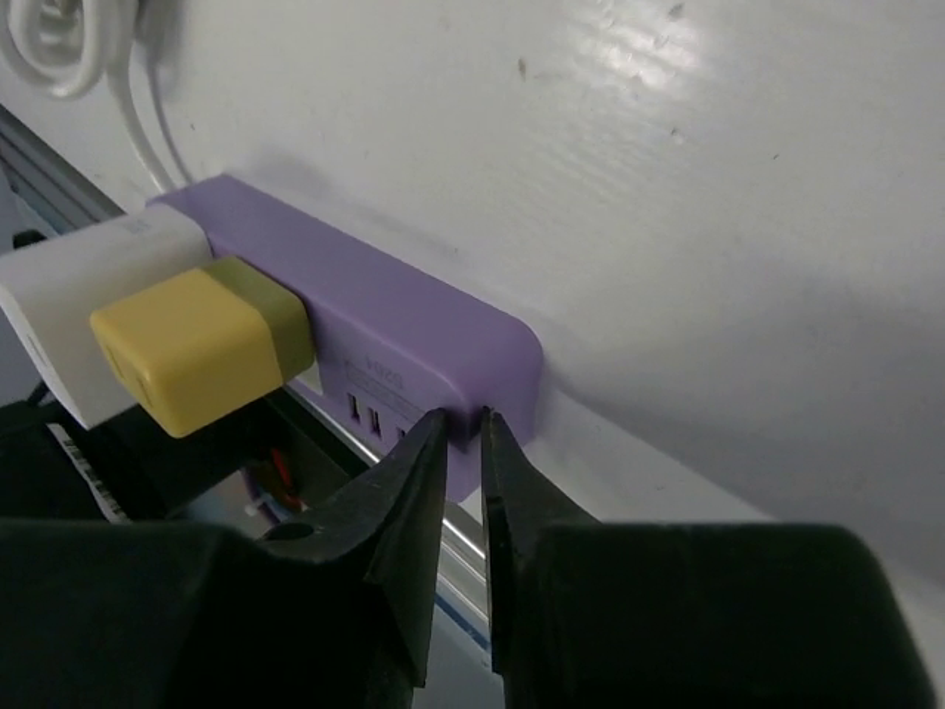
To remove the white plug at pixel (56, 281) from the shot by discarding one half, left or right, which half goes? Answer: Left.
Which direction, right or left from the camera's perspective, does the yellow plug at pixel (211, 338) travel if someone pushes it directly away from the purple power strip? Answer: Left.
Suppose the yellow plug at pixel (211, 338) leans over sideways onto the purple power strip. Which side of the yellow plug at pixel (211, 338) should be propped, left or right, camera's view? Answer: Right.
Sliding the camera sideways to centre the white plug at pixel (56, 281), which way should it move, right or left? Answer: Left.
